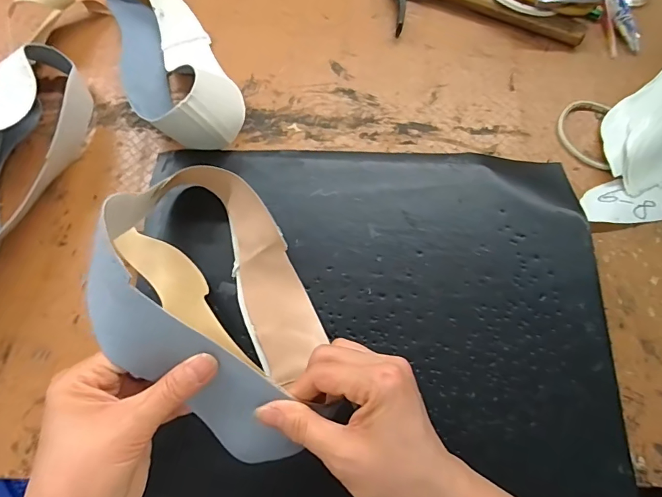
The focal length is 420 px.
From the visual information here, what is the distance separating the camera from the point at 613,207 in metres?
0.406

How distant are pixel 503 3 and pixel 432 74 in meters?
0.124

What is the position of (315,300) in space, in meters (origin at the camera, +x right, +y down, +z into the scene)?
(-0.013, 0.046, 0.366)

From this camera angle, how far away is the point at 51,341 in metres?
0.381

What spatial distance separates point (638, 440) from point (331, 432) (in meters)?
0.286

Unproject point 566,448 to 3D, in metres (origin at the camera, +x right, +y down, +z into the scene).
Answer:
(0.190, 0.160, 0.325)

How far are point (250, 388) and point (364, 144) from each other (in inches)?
10.60

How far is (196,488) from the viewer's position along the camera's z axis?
81.5 cm

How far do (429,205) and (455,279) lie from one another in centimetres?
7.5

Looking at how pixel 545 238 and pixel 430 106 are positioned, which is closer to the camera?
pixel 545 238

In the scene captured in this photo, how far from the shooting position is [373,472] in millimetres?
231

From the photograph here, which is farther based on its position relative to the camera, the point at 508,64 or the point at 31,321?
the point at 508,64

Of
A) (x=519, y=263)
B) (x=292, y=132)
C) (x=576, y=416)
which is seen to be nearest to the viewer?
(x=576, y=416)

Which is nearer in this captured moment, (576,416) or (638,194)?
(576,416)

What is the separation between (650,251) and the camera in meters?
0.399

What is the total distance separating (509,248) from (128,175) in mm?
378

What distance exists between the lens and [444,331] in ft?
1.171

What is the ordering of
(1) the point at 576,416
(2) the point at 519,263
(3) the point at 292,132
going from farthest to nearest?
1. (3) the point at 292,132
2. (2) the point at 519,263
3. (1) the point at 576,416

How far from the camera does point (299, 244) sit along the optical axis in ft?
1.256

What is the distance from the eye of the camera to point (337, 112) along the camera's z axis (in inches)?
17.73

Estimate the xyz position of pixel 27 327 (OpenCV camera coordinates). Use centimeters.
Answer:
(-26.6, 6.9, 38.0)

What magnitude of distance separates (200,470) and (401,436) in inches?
28.99

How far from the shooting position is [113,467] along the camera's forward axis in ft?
0.767
